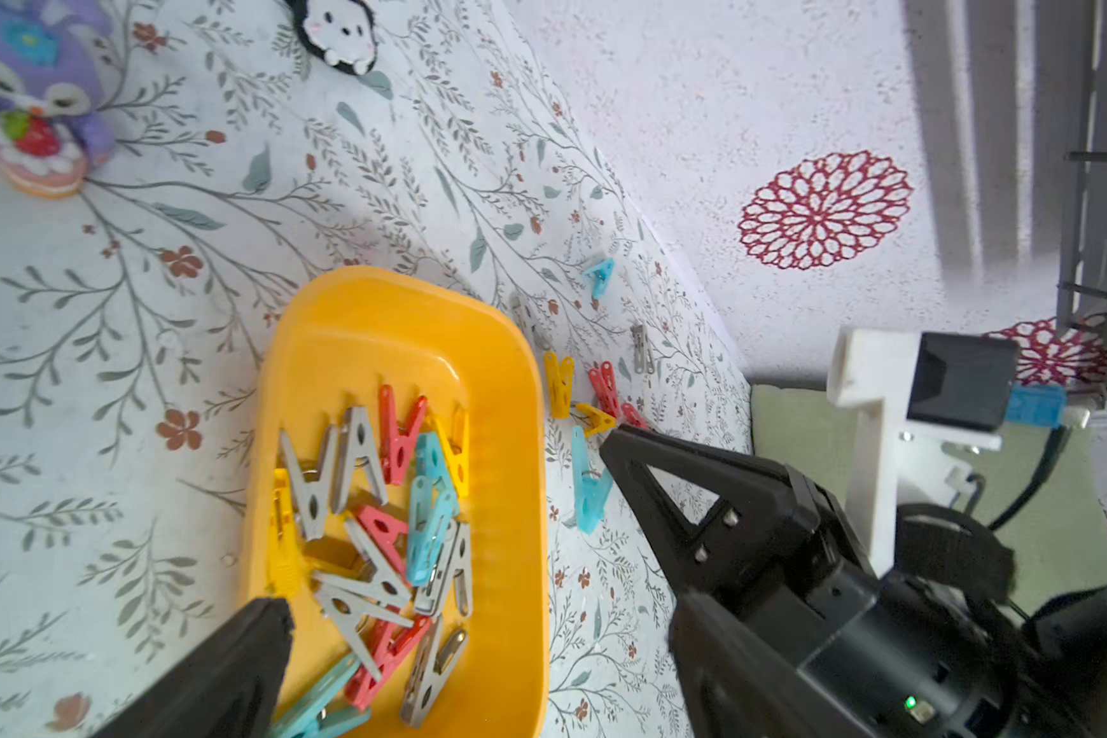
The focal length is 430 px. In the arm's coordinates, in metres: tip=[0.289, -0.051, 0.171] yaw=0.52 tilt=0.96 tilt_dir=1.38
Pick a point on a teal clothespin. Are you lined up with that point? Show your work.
Teal clothespin: pixel (306, 727)
Going straight down, the gripper lands at: (281, 544)
Offset right in the image ≈ 0.023 m
Offset up in the image ≈ -0.083 m
Image right, in the arm's axes = (cos(yaw), sin(yaw)) = (cos(0.52), sin(0.52)) = (0.868, 0.497)
Image up, in the arm's axes = (-sin(yaw), cos(yaw)) = (-0.497, 0.868)
Move = offset right × image right + offset up × image up = 0.023 × (0.868, 0.497) + (-0.083) × (-0.497, 0.868) = (0.061, -0.061) m
Target = tip + move = (0.289, -0.051) + (0.061, -0.061) = (0.350, -0.112) m
Distance to move = √(0.061² + (-0.061)²) = 0.086 m
Lined up (within 0.02 m)? 0.086 ≥ 0.02, so no
